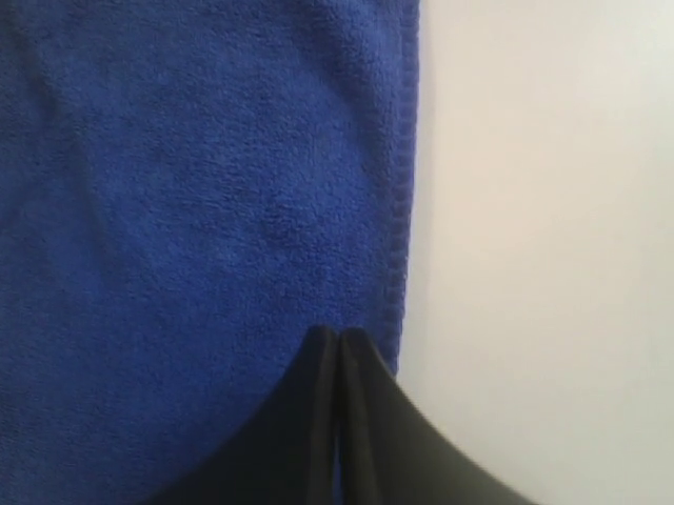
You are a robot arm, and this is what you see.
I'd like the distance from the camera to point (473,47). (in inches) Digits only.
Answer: 6.1
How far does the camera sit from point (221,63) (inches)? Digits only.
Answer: 6.3
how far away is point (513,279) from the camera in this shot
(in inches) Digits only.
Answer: 5.7
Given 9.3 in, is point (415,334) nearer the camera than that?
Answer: Yes.
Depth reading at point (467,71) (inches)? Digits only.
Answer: 6.1
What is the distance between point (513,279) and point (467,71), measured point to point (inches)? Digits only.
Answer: 2.5
